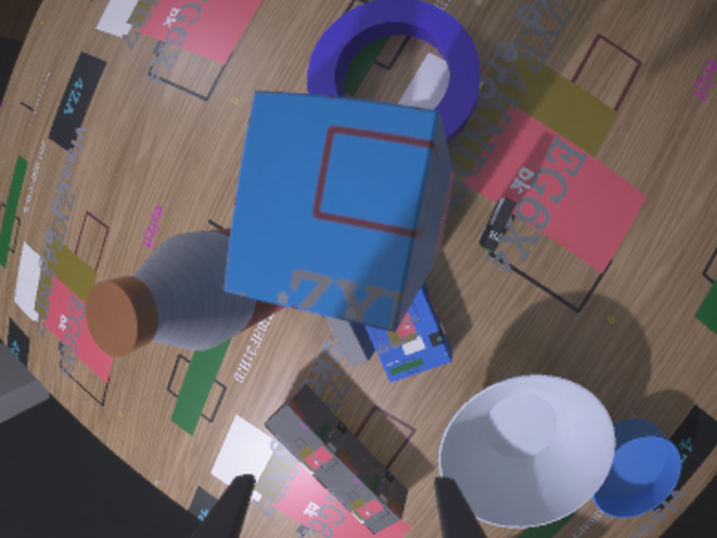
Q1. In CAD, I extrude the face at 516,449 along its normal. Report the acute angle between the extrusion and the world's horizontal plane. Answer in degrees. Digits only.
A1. 87

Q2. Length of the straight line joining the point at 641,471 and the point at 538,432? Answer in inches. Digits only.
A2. 4.0

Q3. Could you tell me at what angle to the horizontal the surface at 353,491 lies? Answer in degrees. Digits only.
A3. 1

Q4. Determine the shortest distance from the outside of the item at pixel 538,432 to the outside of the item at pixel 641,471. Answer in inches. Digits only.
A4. 0.4

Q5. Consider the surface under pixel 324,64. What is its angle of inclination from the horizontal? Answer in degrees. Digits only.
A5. 1

